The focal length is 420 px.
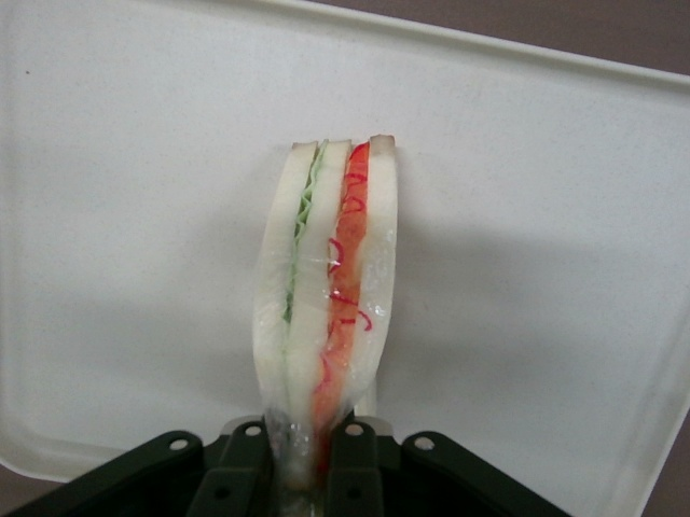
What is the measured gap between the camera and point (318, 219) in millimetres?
150

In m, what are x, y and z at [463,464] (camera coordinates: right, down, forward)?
(0.028, 0.049, 0.101)

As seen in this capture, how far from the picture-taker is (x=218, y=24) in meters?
0.184

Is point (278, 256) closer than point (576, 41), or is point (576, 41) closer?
point (278, 256)

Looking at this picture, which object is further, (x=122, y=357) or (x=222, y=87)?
(x=122, y=357)

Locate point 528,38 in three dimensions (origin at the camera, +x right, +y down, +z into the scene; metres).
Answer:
(0.080, -0.100, 0.183)

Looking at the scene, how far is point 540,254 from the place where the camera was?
20.7 centimetres

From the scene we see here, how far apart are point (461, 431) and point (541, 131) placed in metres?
0.163

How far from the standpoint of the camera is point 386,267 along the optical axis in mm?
138

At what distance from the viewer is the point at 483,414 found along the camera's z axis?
231 millimetres

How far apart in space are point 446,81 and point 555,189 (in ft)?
0.238

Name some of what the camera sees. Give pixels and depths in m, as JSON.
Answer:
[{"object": "sandwich", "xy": [330, 312], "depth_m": 0.129}]

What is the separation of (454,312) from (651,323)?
0.102m

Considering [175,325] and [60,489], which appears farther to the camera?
[175,325]

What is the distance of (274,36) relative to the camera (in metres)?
0.185

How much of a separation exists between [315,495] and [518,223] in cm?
15.3

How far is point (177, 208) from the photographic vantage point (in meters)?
0.206

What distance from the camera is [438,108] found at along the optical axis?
191 mm
